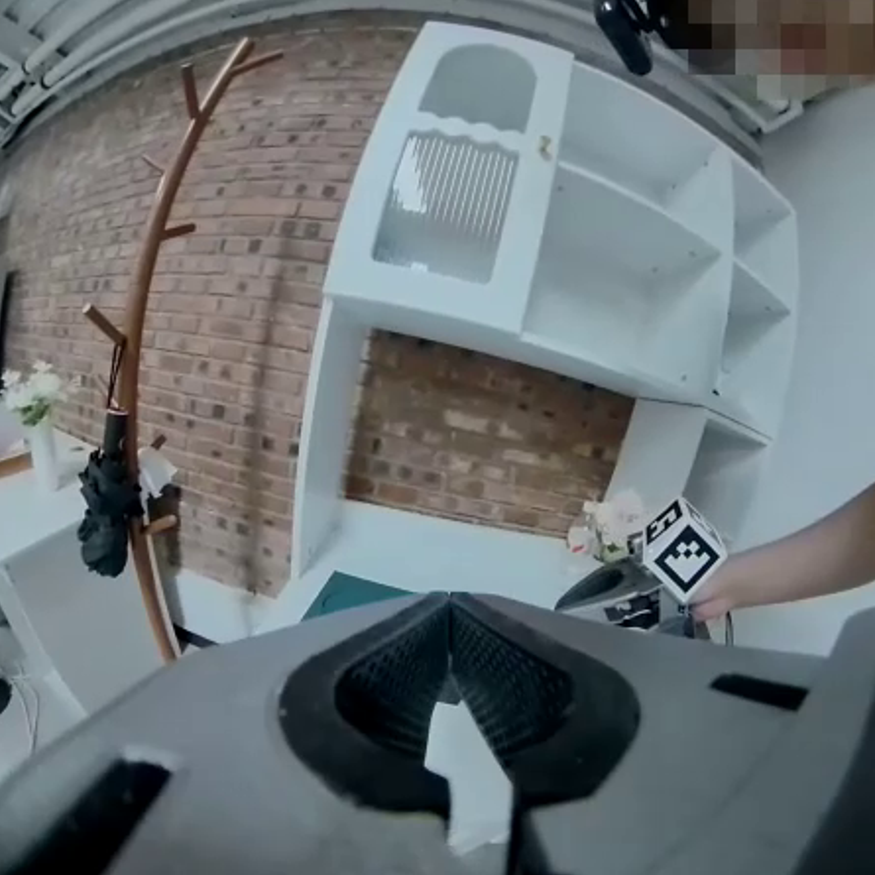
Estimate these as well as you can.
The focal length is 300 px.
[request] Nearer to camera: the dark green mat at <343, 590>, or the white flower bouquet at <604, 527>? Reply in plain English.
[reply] Looking at the dark green mat at <343, 590> and the white flower bouquet at <604, 527>, the camera sits closer to the dark green mat.
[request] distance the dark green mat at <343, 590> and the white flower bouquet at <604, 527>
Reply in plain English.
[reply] Between the dark green mat at <343, 590> and the white flower bouquet at <604, 527>, the distance is 48.5 centimeters.
